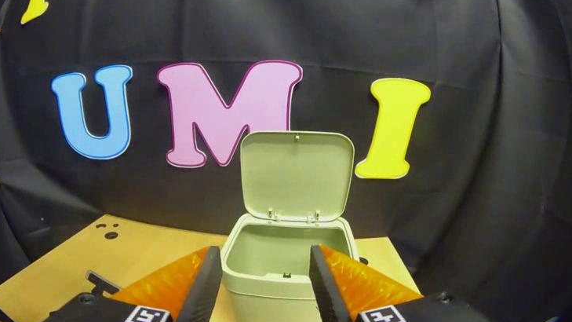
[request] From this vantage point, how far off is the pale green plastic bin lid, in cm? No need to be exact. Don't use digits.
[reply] Forty-two centimetres.
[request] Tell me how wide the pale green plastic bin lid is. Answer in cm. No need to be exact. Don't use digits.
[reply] Nineteen centimetres.
